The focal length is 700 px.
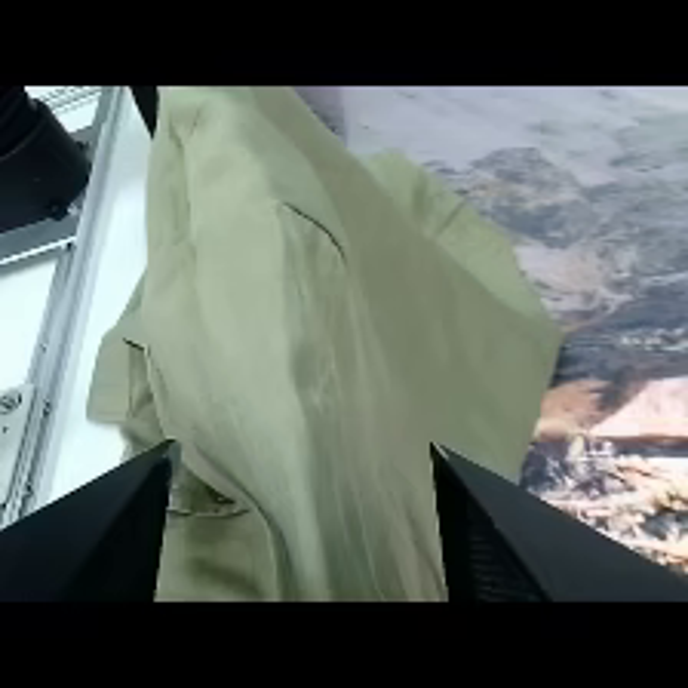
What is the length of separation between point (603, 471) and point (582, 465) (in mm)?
13

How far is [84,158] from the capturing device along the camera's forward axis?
76.7 centimetres

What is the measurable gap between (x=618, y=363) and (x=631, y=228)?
94mm

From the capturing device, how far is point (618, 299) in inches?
18.50

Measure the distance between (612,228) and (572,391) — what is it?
117 millimetres

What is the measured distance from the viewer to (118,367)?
21.90 inches

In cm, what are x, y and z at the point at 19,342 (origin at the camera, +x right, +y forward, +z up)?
(-25.6, 64.4, 3.5)

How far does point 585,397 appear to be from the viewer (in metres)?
0.47

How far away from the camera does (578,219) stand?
1.650ft

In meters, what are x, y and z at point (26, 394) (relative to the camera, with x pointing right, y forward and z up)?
(-0.229, 0.589, -0.012)

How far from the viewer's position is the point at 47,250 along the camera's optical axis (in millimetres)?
711

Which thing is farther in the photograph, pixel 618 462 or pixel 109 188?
pixel 109 188

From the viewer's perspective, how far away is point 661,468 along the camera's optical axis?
1.402ft

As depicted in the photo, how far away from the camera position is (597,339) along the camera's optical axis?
0.47 metres

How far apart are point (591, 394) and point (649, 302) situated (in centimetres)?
7.0

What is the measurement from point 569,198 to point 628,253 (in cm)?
6.5

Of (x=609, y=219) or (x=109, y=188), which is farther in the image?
(x=109, y=188)

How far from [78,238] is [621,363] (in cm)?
50.9

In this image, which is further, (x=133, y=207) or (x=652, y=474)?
(x=133, y=207)

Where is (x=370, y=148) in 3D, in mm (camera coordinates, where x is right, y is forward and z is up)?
(62, 618, 204)

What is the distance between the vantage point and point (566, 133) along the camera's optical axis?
1.772 feet
